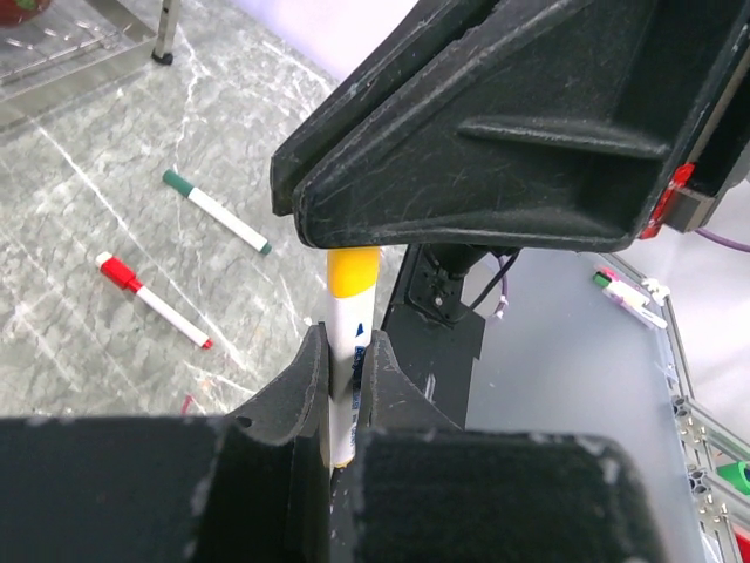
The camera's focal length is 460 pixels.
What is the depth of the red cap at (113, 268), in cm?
34.5
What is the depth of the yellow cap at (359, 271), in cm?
11.3
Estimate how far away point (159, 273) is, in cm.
38.9
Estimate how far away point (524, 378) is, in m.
0.562
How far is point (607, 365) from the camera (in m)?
0.681
